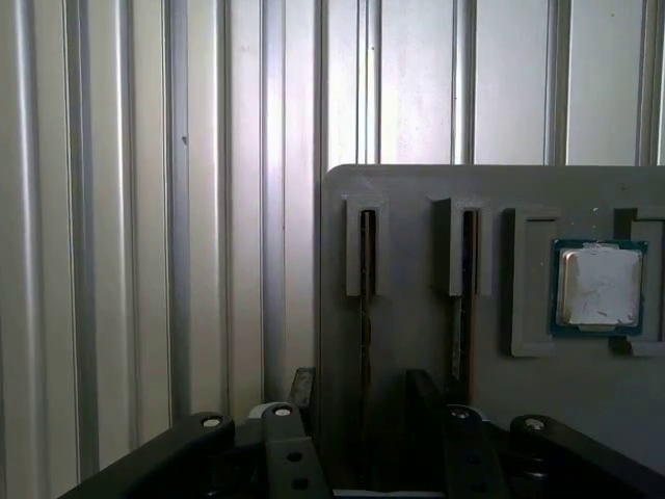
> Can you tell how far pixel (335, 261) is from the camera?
Looks like 164 mm.
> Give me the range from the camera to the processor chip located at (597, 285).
Depth: 153 mm.
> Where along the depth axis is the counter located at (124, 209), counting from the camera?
I'd estimate 169 mm.
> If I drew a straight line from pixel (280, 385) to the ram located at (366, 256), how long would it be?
Close to 72 mm.
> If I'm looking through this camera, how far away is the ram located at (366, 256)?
It's roughly 143 mm from the lens.
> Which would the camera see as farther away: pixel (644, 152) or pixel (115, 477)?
Looks like pixel (644, 152).
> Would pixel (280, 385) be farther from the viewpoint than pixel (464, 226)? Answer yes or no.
yes
